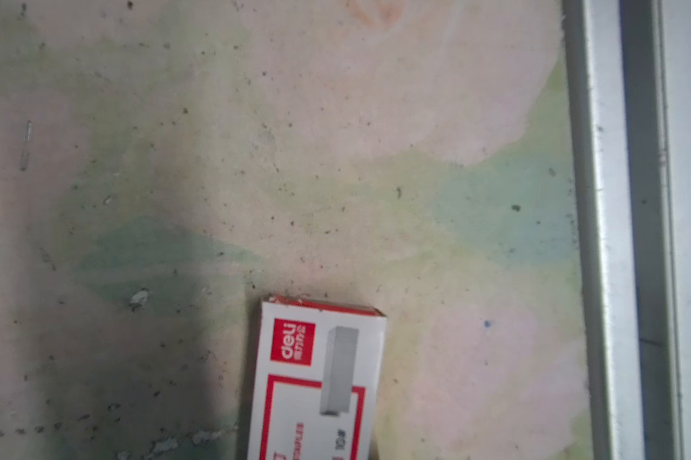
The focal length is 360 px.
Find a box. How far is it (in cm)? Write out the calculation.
Position in the image: (313, 416)
Edge pixels: (251, 406), (373, 422)
Apparent size = √((373 - 251)² + (422 - 406)²) = 123 px
True size ≈ 3.0 cm
Distance from the camera = focal length · true size / apparent size = 360 · 3.0 / 123 = 8.8 cm
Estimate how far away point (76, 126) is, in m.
0.099
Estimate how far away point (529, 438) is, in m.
0.102
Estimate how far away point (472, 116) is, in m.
0.096
